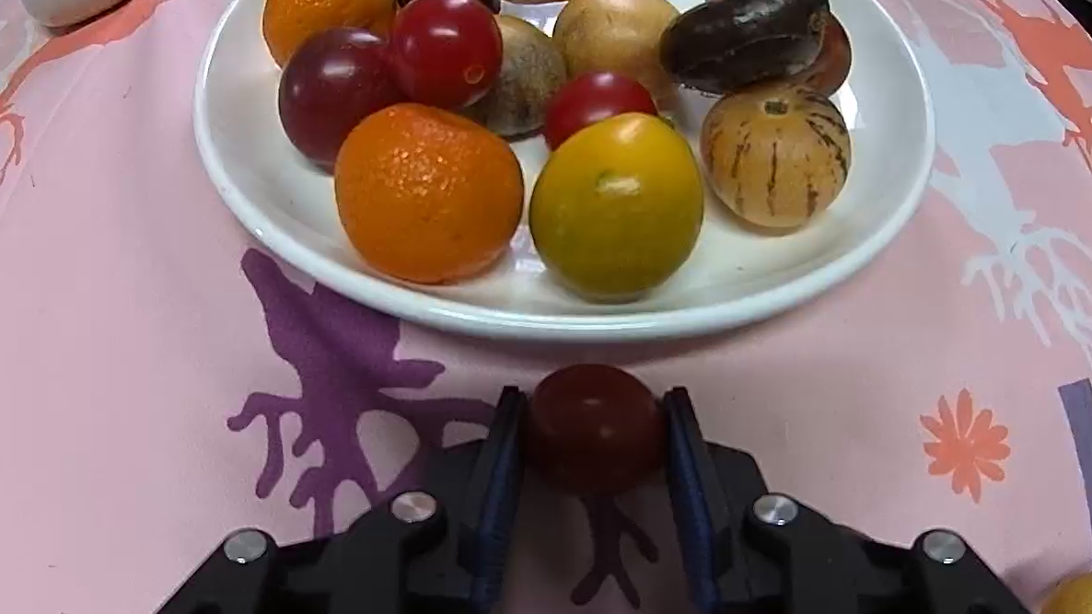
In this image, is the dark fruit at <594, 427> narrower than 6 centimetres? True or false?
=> true
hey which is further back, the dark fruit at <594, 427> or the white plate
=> In this photo, of the dark fruit at <594, 427> and the white plate, the more distant one is the white plate.
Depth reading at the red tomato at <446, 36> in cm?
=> In camera coordinates, the red tomato at <446, 36> has a depth of 12.4 centimetres.
